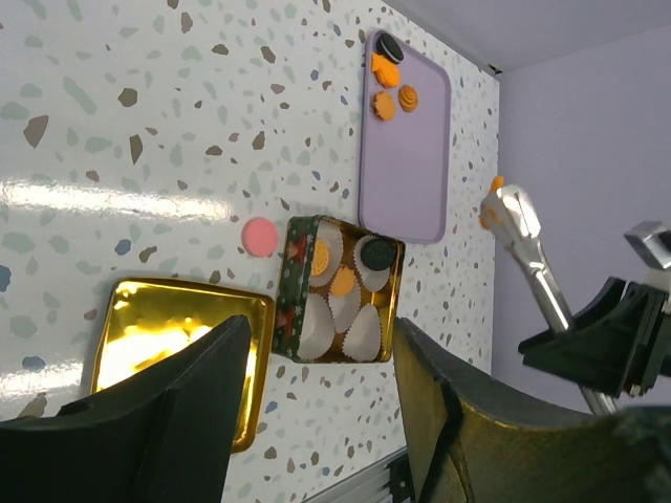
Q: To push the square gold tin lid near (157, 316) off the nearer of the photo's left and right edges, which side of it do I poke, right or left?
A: right
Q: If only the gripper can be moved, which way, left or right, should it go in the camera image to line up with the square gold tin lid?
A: left
